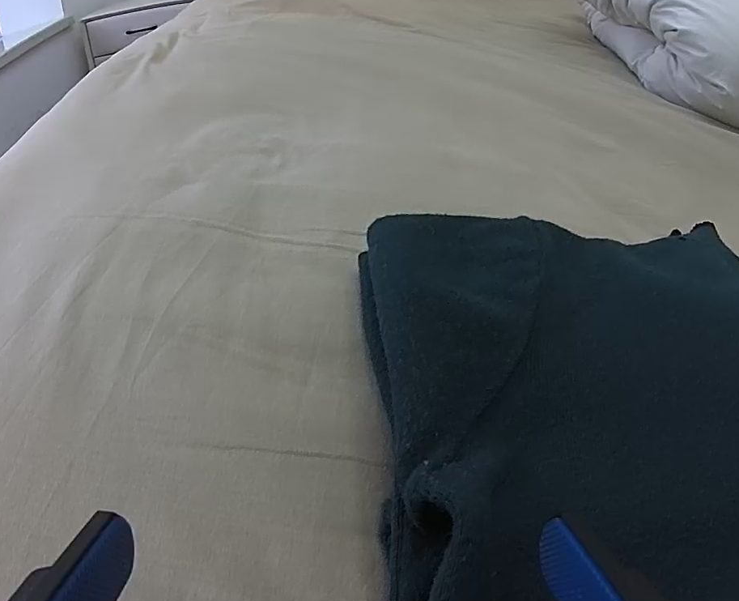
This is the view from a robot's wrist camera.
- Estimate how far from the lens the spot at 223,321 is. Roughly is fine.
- 24 cm or so.
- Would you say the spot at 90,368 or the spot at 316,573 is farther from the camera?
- The spot at 90,368 is more distant.
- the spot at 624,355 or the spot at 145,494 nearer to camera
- Closer: the spot at 145,494
